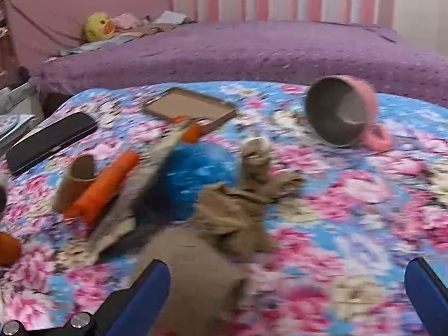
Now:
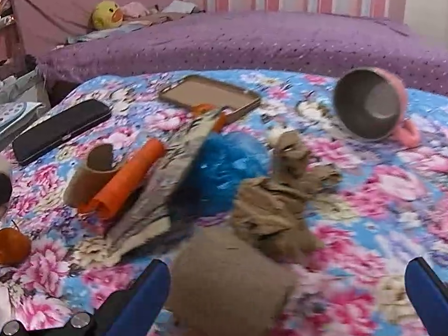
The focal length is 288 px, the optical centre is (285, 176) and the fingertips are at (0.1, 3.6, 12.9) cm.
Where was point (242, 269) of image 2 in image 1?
[200, 267]
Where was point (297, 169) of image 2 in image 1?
[259, 175]
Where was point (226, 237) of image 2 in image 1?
[185, 236]
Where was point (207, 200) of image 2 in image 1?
[176, 205]
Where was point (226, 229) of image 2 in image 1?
[187, 230]
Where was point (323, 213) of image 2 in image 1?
[285, 216]
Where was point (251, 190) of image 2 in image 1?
[211, 195]
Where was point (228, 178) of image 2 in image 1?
[191, 184]
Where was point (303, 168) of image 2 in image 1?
[265, 174]
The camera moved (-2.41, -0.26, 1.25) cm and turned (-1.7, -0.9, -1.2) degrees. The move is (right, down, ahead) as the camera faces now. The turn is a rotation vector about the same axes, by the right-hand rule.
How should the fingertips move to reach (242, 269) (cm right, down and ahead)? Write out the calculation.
Same point in image 1: (200, 267)
Lens distortion: too large to triangulate
Depth by eye ≈ 12.2 cm
Right of the camera ≈ -1.9 cm
Down from the camera ≈ 4.1 cm
Offset = (right, down, depth) − fingertips = (-1.9, 4.1, 12.2) − (0.1, 3.6, 12.9) = (-2.0, 0.5, -0.7) cm
Is that point where the fingertips would close? maybe
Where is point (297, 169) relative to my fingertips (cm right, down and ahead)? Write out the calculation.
Same point in image 1: (259, 175)
Lens distortion: small
With the camera's turn undone = (259, 175) rotated by (1.7, 0.9, 1.2) degrees = (264, 166)
Shift in x = 264 − 297 = -33 px
Pixels from centre = 264 − 285 = -21 px
Depth = (focal length × move right − pixels from centre × move ahead) ÷ shift = (288 × (-2.41) − (-21) × 1.25) ÷ (-33) = (-694.08 − (-26.25)) ÷ (-33) = -667.83 ÷ (-33) = 20.2 cm
Right of the camera = (x − centre x) × depth ÷ focal length = (297 − 285) × 20.2 ÷ 288 = 0.8 cm
Down from the camera = (y − centre y) × depth ÷ focal length = (169 − 176) × 20.2 ÷ 288 = -0.5 cm
Offset = (right, down, depth) − fingertips = (0.8, -0.5, 20.2) − (0.1, 3.6, 12.9) = (0.7, -4.1, 7.3) cm
Is that point where the fingertips would close? no
